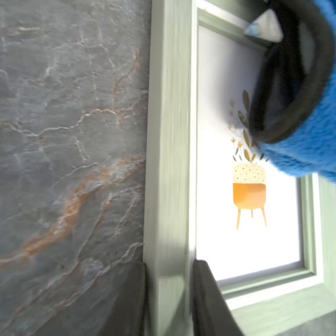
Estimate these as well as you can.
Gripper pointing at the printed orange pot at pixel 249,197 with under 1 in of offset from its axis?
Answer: No
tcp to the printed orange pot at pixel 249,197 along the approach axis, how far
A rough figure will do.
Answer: 4 cm
